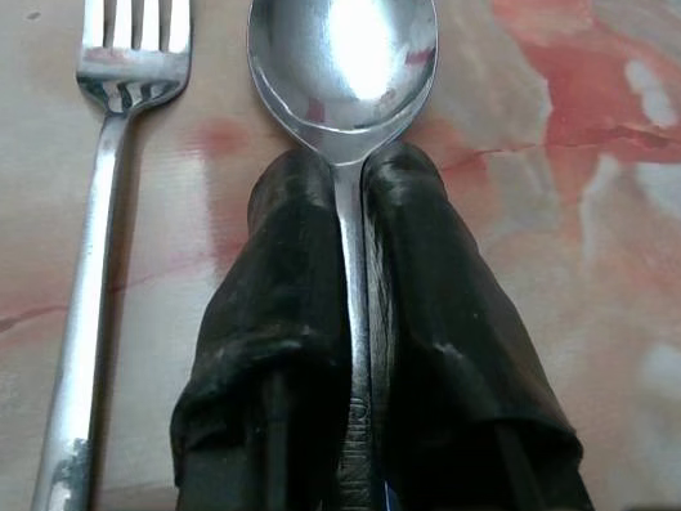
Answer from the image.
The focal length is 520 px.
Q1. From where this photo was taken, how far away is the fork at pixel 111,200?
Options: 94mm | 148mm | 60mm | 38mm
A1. 94mm

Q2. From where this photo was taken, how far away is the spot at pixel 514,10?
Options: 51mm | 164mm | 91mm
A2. 164mm

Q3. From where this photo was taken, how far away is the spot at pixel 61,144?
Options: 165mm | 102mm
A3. 102mm

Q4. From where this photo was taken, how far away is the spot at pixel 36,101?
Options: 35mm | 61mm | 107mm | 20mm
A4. 107mm

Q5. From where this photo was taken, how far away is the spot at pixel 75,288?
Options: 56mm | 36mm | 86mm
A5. 86mm

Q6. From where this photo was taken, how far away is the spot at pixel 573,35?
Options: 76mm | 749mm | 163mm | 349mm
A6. 163mm

